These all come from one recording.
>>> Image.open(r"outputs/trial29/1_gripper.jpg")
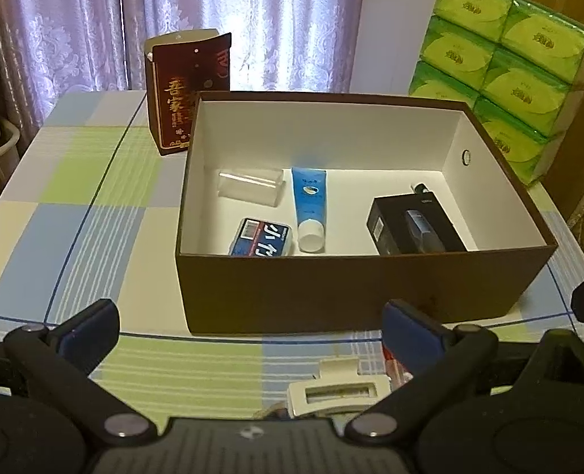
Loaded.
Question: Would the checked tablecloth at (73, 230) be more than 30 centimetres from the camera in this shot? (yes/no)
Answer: yes

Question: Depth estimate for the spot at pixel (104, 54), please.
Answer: 136.7 centimetres

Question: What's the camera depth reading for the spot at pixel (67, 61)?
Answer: 136.2 centimetres

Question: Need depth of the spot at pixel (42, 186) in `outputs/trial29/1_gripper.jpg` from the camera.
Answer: 49.4 centimetres

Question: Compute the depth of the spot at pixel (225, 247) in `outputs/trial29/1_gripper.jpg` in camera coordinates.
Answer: 46.3 centimetres

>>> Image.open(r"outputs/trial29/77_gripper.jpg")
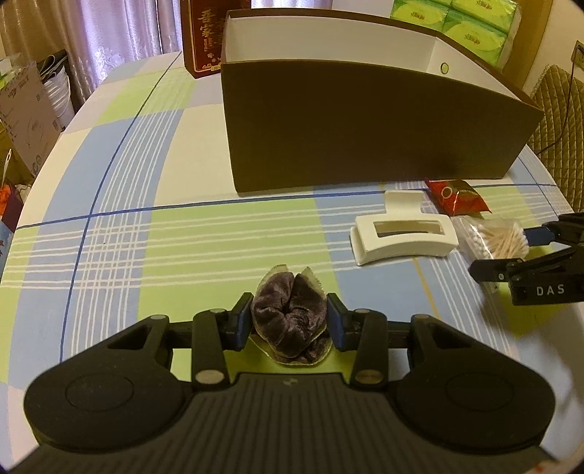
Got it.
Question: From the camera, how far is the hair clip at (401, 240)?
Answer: 18.9 centimetres

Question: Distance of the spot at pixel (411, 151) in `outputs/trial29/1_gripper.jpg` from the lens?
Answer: 55.4 centimetres

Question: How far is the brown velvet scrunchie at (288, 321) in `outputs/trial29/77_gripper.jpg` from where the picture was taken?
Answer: 12.8 centimetres

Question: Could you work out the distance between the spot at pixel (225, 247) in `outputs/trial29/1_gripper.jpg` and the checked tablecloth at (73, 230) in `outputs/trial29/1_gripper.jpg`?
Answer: 18.6 centimetres

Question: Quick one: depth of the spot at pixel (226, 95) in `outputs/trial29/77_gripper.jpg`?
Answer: 15.4 centimetres

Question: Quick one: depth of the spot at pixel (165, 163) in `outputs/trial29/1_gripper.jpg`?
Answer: 55.0 centimetres

